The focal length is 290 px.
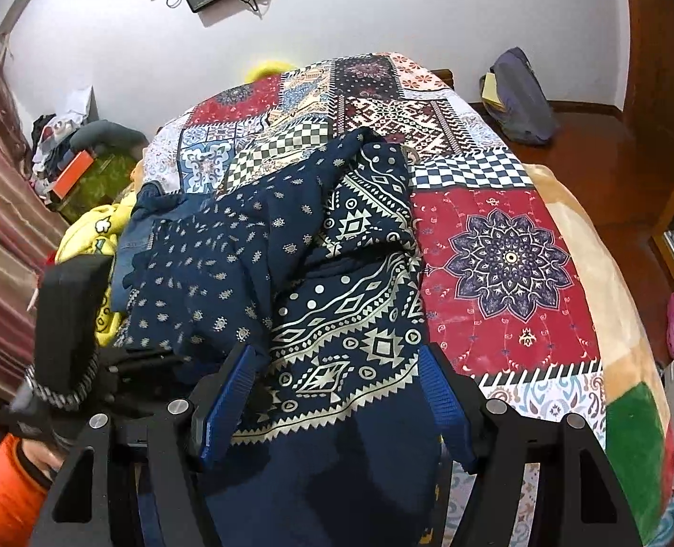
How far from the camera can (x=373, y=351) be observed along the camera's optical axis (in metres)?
0.216

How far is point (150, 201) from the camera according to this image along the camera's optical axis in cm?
50.7

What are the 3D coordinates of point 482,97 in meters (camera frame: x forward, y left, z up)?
(1.059, -0.684, 0.827)

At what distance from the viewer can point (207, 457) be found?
0.060 m

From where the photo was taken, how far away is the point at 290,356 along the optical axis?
0.233m

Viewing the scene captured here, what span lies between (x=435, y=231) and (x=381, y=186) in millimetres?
71

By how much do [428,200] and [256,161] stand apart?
0.316 metres

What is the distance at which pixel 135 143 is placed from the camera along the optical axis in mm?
1290

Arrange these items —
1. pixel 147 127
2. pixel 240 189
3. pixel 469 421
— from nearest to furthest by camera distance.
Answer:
pixel 469 421 → pixel 240 189 → pixel 147 127

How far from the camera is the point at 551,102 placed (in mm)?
1114

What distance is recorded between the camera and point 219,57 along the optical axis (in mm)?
1037

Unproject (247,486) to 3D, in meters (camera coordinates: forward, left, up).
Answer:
(0.148, 0.059, -0.141)

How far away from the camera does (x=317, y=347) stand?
23.3 centimetres

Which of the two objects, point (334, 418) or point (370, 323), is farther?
point (370, 323)

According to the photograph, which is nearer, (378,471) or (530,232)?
(378,471)

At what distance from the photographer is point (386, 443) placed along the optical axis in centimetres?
15.9

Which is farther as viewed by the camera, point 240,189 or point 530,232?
point 240,189

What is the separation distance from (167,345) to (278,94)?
61.6cm

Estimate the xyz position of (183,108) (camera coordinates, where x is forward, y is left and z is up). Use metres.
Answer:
(1.237, 0.826, 0.897)

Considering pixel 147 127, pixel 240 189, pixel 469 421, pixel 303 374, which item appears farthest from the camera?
pixel 147 127

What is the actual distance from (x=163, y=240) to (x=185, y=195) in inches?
8.74

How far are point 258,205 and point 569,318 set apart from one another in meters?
0.323

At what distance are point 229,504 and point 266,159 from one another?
1.600ft
